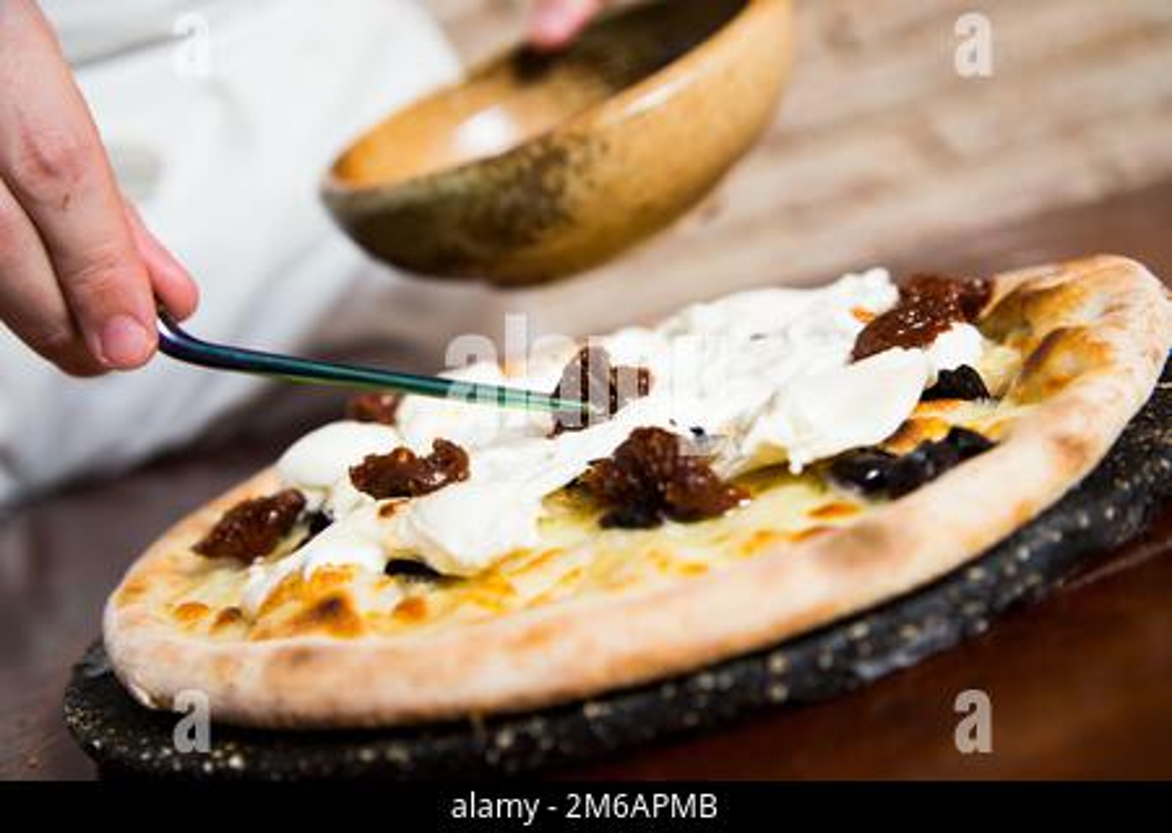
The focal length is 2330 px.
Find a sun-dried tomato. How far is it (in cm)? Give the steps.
Location: (657, 482)
Edge pixels: (582, 477), (746, 495)
Apparent span = sqrt((746 - 582)**2 + (495 - 477)**2) = 165 px
True span ~ 4.0 cm
Depth = focal length * true span / apparent span = 2330 * 4.0 / 165 = 56.5 cm
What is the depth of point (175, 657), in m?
0.56
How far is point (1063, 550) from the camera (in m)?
0.53
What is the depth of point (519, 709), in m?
0.52
